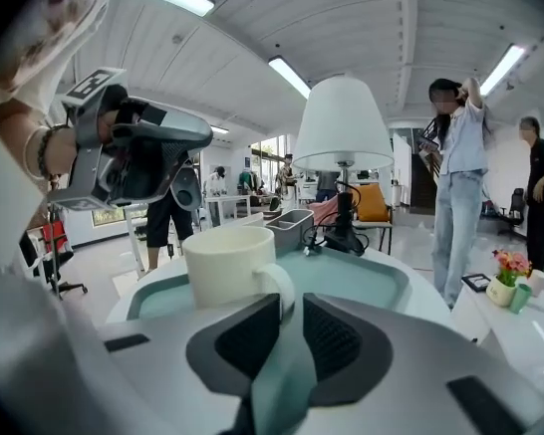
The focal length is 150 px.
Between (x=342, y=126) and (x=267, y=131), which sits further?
(x=267, y=131)

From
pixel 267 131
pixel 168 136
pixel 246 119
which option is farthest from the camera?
pixel 267 131

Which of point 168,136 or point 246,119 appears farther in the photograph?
point 246,119

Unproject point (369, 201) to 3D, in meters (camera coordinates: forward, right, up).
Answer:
(1.569, 1.148, 0.195)

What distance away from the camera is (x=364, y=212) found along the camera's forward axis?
5.057 feet

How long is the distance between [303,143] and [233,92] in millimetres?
3475

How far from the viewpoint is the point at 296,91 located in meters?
2.542

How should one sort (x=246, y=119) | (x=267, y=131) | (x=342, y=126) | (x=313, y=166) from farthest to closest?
(x=267, y=131)
(x=246, y=119)
(x=313, y=166)
(x=342, y=126)

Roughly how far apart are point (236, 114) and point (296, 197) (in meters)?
2.669

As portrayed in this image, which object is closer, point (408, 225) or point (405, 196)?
point (408, 225)

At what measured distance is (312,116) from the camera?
24.9 centimetres

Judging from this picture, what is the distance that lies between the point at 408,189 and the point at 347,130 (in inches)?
243.26

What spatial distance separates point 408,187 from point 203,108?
6.679 meters

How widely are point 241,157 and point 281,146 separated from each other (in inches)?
68.47

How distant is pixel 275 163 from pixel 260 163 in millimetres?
648

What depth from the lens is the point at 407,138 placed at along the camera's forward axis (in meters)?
5.269

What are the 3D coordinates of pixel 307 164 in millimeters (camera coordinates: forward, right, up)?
(326, 79, 121)

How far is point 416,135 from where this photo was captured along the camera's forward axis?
486.2 centimetres

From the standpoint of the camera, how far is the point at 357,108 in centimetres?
20.3

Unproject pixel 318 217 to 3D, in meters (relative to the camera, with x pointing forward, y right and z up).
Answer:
(2.320, 0.738, 0.001)

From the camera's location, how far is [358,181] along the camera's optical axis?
3.018 meters

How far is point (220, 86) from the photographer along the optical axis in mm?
2338

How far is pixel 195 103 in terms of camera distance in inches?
108.83
